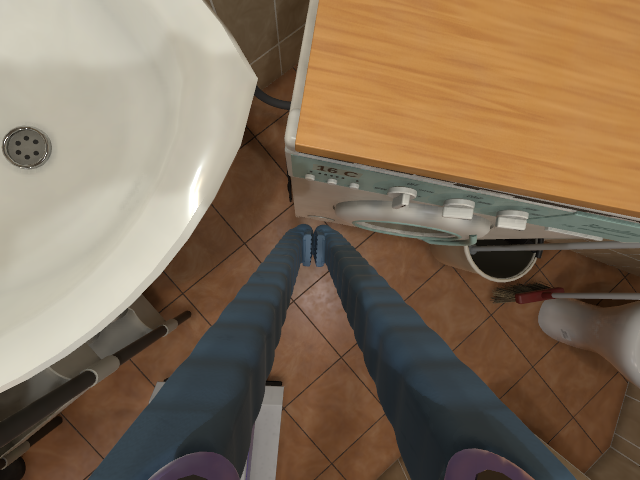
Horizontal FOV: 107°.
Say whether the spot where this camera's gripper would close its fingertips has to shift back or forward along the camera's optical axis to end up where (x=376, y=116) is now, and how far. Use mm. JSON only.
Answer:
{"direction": "back", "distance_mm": 68}

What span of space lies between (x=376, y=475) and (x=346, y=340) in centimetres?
64.3

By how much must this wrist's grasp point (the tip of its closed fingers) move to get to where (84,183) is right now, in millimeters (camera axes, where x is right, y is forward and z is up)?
(-314, 25, 83)

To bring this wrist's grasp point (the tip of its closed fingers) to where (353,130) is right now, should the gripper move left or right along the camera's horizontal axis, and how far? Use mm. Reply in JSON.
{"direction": "right", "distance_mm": 41}

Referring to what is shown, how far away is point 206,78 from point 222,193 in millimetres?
887

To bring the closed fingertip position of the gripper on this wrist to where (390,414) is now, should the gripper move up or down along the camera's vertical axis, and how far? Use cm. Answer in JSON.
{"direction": "down", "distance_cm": 5.8}

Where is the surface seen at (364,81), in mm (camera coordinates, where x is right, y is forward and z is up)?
(44, 235, 156)

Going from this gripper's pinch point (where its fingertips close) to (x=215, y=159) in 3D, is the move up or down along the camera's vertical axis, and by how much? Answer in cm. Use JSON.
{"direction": "up", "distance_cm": 8.5}

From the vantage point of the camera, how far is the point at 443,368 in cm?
7.5

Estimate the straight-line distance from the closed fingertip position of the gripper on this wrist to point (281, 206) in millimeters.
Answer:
814

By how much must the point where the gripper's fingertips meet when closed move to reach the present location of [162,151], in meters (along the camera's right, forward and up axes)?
(-0.192, 0.001, 0.118)

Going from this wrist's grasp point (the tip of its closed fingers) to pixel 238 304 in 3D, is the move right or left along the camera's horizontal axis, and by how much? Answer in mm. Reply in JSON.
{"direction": "left", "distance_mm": 28}

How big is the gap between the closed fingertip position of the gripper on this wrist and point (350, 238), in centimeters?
82.2

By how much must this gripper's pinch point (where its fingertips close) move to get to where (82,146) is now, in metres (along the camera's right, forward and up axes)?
(-0.320, 0.028, 0.134)

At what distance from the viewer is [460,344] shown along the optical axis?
45.37 inches

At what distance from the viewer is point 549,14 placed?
25.6 centimetres

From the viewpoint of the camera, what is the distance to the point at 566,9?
258mm

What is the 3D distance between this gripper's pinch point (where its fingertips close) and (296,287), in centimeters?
81.7

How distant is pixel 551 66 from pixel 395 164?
20.4 cm

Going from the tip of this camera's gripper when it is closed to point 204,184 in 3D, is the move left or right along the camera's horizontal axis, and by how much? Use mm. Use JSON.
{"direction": "left", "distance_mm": 105}
